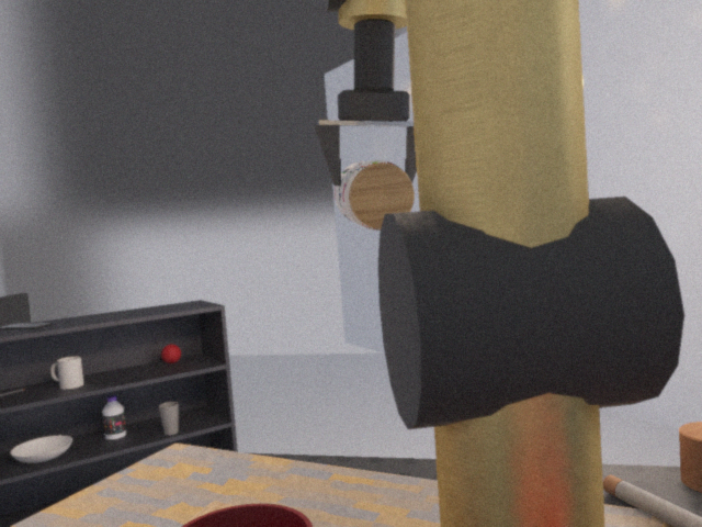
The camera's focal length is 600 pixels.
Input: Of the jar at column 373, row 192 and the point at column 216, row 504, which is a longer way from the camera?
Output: The jar at column 373, row 192, by depth.
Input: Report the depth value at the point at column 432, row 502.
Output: 525 millimeters or so.
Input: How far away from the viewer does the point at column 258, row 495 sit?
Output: Its depth is about 564 millimeters.
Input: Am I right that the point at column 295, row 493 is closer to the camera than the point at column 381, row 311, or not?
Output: Nope
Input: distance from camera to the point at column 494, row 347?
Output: The camera is 253 millimeters from the point at column 494, row 347.
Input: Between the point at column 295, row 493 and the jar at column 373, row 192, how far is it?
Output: About 325 millimeters.
